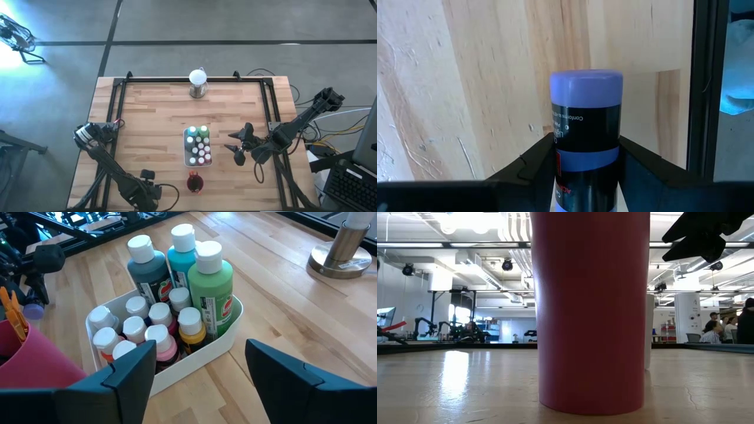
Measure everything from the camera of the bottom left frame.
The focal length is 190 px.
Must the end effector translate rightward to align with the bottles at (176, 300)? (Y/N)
N.

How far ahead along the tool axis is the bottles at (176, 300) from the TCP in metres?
0.138 meters.

